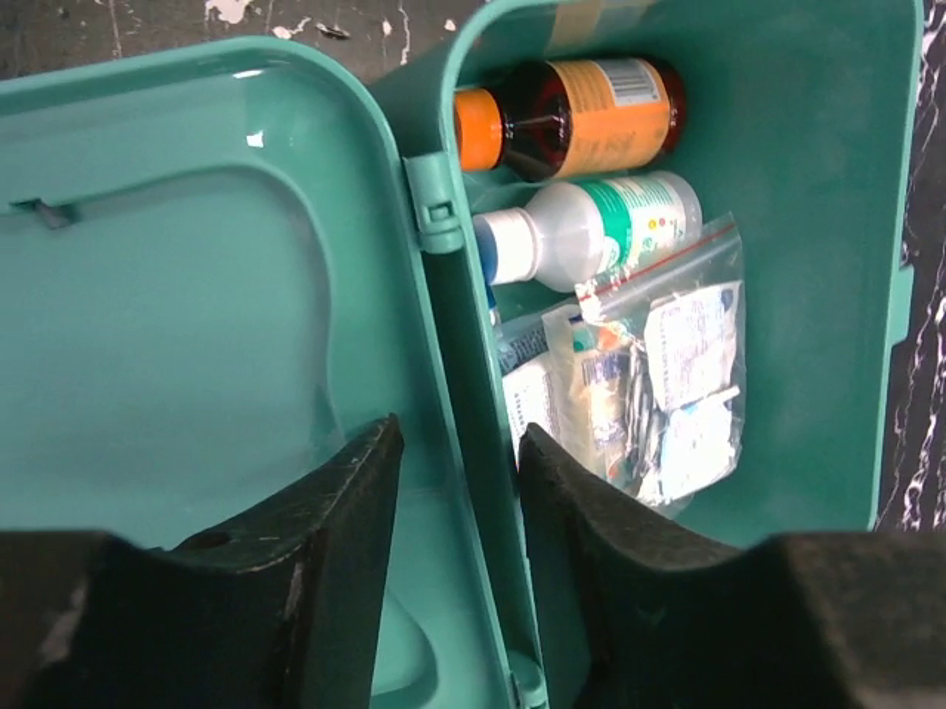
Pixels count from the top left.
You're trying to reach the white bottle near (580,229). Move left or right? right
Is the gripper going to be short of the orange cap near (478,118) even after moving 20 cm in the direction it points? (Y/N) N
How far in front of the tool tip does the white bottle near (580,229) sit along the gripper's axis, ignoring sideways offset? 8.8 cm
